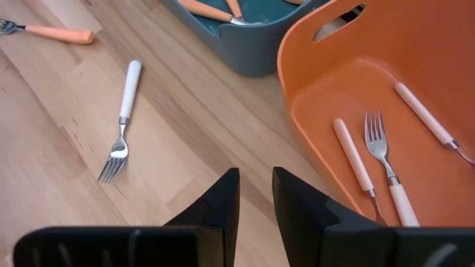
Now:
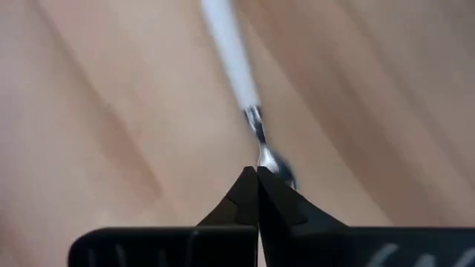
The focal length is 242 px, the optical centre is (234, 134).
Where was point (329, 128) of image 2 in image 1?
[167, 119]
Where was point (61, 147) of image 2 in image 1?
[32, 151]
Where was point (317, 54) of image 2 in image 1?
[160, 89]
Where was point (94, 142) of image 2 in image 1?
[51, 145]
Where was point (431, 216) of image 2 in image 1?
[217, 150]
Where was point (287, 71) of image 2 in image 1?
[148, 98]
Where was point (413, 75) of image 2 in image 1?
[199, 92]
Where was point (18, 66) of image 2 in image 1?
[13, 114]
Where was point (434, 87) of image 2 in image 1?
[208, 95]
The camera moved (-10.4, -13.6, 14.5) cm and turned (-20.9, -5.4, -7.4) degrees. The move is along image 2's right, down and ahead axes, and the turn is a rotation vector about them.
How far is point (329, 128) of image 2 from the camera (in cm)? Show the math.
Match in image 1: (167, 119)
Lens distortion: small
Corrected for the turn = (167, 119) rotated by (20.9, 5.4, 7.4) degrees = (194, 17)
Disparity in x = 194 − 329 = -135 px
Pixels from centre = 194 − 234 = -40 px
Depth = (focal length × move right − pixels from centre × move ahead) ÷ disparity = (242 × (-10.4) − (-40) × 14.5) ÷ (-135) = (-2516.8 − (-580)) ÷ (-135) = -1936.8 ÷ (-135) = 14.3 cm
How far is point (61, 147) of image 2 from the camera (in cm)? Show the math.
Match in image 1: (32, 151)
Lens distortion: small
Corrected for the turn = (32, 151) rotated by (20.9, 5.4, 7.4) degrees = (63, 38)
Disparity in y = 38 − 147 = -109 px
Pixels from centre = 38 − 134 = -96 px
Depth = (focal length × move down − pixels from centre × move ahead) ÷ disparity = (242 × (-13.6) − (-96) × 14.5) ÷ (-109) = (-3291.2 − (-1392)) ÷ (-109) = -1899.2 ÷ (-109) = 17.4 cm
